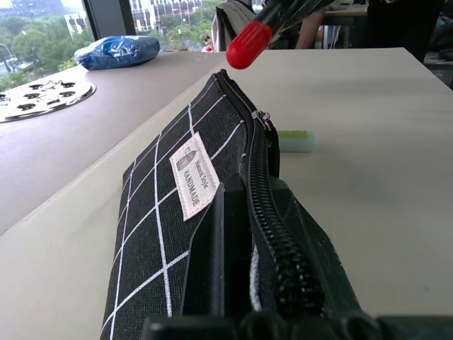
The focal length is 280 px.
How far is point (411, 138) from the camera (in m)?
0.277
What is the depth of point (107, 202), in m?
0.225
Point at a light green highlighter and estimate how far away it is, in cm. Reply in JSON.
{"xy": [291, 141], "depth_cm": 26.8}
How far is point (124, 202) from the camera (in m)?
0.208
